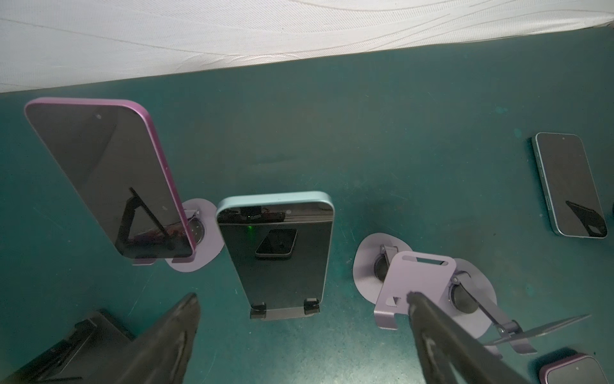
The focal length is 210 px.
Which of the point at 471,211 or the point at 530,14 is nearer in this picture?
the point at 471,211

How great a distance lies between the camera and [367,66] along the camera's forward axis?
1.201ft

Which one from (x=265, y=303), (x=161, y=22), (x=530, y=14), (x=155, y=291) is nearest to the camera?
(x=265, y=303)

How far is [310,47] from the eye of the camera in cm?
36.0

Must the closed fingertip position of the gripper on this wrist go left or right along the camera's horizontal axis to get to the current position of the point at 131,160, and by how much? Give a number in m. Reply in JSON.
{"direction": "left", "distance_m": 0.122}

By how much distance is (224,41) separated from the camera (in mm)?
327

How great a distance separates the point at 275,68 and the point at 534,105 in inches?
17.10

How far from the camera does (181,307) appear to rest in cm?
8.2

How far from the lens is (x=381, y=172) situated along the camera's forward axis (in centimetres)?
31.4

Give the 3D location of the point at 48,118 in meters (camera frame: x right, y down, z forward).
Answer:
(-0.160, -0.038, 0.134)

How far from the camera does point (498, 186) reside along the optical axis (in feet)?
1.033

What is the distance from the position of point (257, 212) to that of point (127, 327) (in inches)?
10.26

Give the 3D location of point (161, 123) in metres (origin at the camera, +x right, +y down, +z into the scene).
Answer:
(-0.213, -0.086, 0.323)

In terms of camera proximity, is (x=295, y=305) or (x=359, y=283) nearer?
(x=295, y=305)

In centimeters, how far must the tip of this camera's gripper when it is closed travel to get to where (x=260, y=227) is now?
5.2

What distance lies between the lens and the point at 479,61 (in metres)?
0.377

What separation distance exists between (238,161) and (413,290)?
258 millimetres

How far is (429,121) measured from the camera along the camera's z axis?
34.1cm

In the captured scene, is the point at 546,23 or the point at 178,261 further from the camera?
the point at 546,23

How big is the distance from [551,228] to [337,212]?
30.0 cm

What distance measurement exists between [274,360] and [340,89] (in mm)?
361

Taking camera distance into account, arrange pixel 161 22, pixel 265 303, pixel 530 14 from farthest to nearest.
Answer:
pixel 530 14
pixel 161 22
pixel 265 303

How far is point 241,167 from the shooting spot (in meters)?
0.309

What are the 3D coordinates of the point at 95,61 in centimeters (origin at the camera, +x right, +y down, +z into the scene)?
(-31.0, -17.1, 32.0)

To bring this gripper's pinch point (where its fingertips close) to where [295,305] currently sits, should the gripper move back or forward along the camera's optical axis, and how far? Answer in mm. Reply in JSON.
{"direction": "forward", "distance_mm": 121}

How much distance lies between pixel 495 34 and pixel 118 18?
2.005ft

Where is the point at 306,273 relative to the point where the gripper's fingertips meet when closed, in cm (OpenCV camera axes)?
(0.3, 1.6, 8.0)
